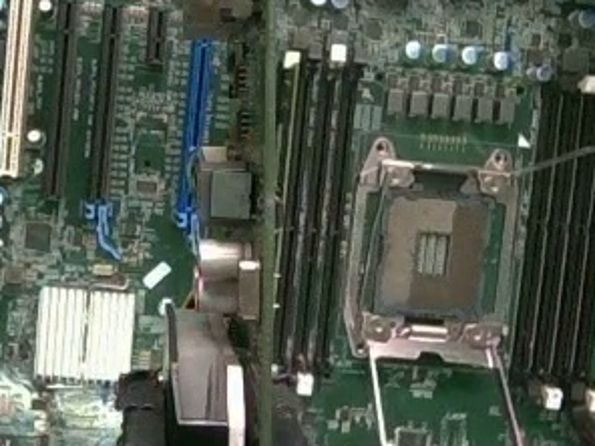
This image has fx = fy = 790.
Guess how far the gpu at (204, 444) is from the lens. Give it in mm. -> 125
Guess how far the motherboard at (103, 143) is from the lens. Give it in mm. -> 352
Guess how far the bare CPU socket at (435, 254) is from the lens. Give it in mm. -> 387
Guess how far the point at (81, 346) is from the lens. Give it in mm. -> 356
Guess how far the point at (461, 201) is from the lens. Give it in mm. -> 387
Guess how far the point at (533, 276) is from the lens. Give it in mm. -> 397
